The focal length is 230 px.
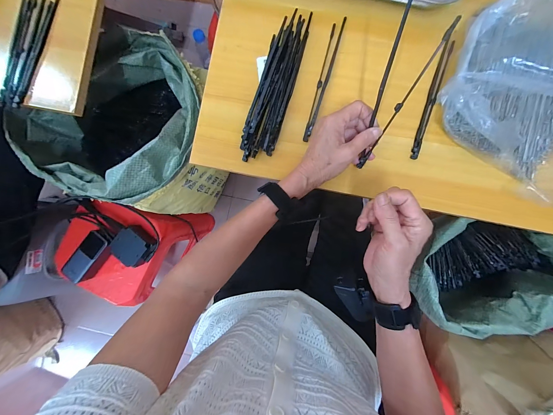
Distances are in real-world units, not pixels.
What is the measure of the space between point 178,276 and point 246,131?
215mm

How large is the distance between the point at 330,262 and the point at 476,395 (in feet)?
1.480

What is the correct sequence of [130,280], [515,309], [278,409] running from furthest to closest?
[130,280]
[515,309]
[278,409]

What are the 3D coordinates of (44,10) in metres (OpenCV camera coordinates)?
(-0.385, -0.327, 0.389)

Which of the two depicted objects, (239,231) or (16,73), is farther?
(16,73)

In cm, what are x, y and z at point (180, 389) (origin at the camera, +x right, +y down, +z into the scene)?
(-9.0, 17.1, 22.0)

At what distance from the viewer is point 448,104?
1.036 feet

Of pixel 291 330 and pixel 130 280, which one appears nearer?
pixel 291 330

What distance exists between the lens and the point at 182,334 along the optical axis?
0.260 metres

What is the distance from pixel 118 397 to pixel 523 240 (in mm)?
823

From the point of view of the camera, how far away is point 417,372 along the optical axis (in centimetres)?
27.3

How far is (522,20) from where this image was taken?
0.288 meters

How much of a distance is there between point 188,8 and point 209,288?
104.8cm

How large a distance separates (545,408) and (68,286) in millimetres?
1142

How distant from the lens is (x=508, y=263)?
53.3cm

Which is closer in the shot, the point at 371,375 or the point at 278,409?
the point at 278,409

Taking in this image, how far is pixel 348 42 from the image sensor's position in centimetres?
34.5

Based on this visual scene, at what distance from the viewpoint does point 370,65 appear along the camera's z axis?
0.340 metres

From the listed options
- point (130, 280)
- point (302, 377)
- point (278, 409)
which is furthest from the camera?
point (130, 280)

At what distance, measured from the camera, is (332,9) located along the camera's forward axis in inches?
13.67

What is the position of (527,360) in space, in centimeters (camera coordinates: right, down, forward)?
(51.4, 31.3, 48.0)

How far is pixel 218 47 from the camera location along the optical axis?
0.359 metres

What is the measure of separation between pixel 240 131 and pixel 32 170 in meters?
0.423
